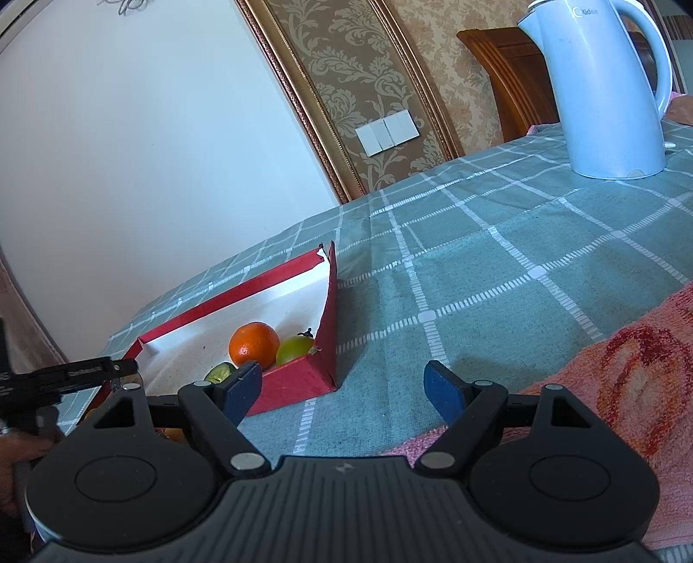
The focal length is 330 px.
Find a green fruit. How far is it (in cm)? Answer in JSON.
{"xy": [299, 344], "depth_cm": 20.7}
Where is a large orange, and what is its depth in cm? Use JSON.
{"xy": [256, 341], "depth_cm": 24.5}
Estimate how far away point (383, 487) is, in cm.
4.9
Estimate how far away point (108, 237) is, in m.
0.826
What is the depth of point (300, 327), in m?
0.290
